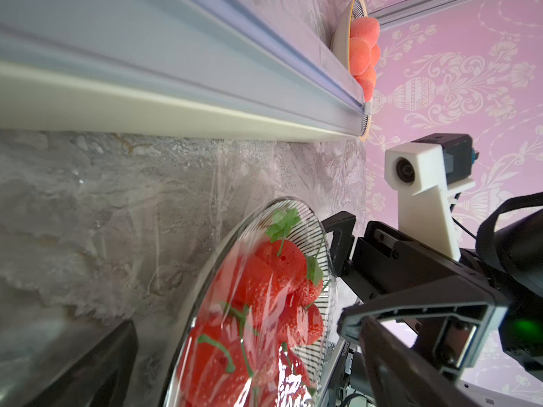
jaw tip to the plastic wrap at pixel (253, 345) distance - 1.2in
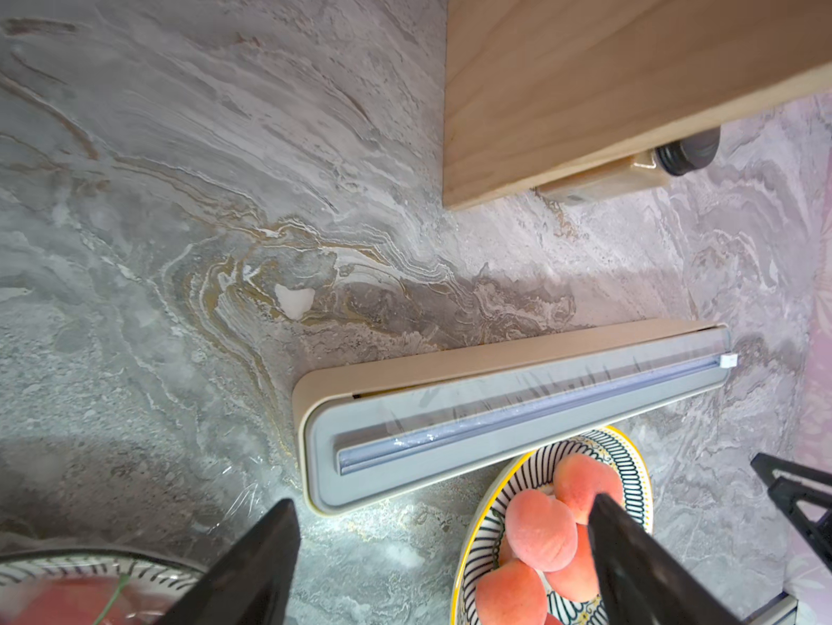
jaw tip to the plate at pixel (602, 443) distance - 9.8in
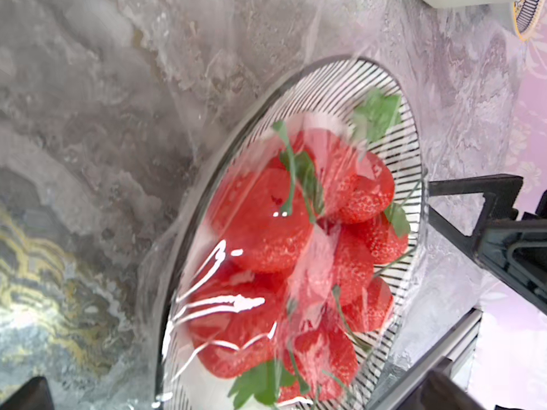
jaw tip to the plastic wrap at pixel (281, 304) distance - 2.1in
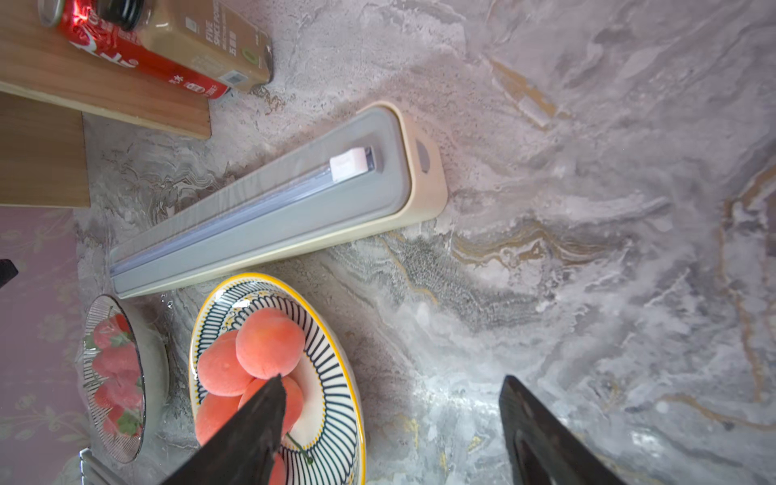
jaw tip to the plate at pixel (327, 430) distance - 6.6in
